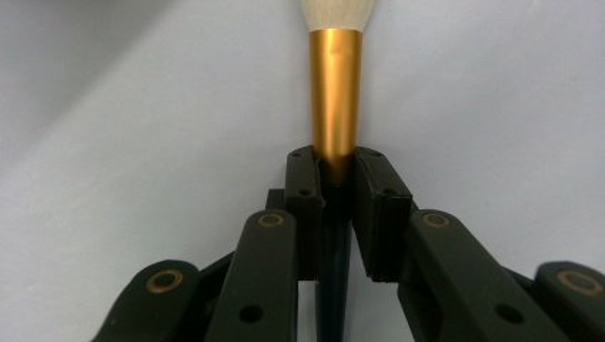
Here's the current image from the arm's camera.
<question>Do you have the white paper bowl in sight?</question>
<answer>no</answer>
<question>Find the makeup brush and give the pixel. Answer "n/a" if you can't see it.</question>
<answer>(336, 100)</answer>
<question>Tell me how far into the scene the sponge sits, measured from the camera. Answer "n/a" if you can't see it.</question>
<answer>n/a</answer>
